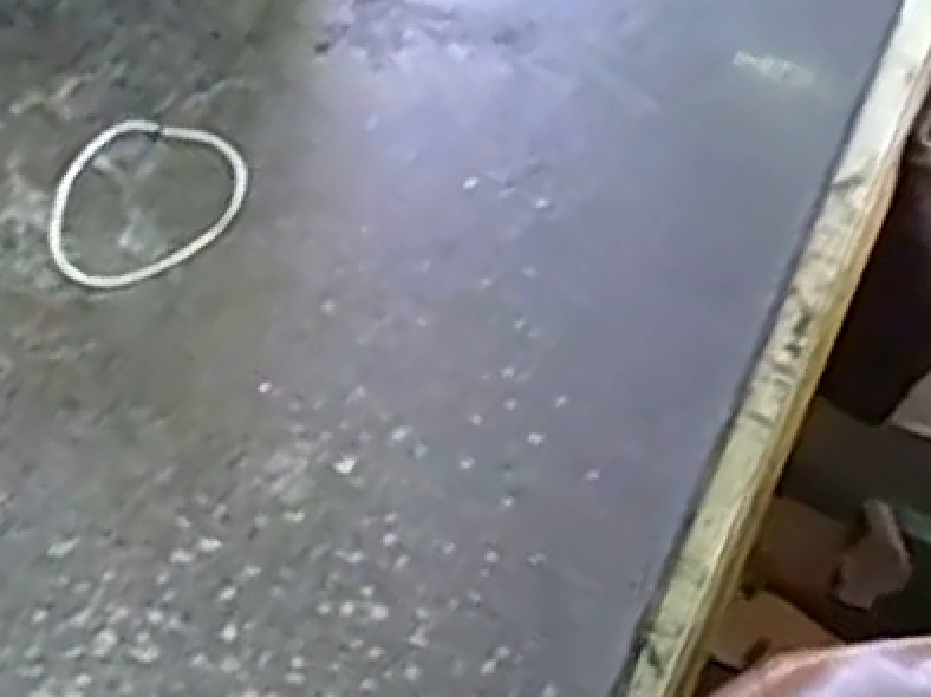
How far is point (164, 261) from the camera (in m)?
0.401
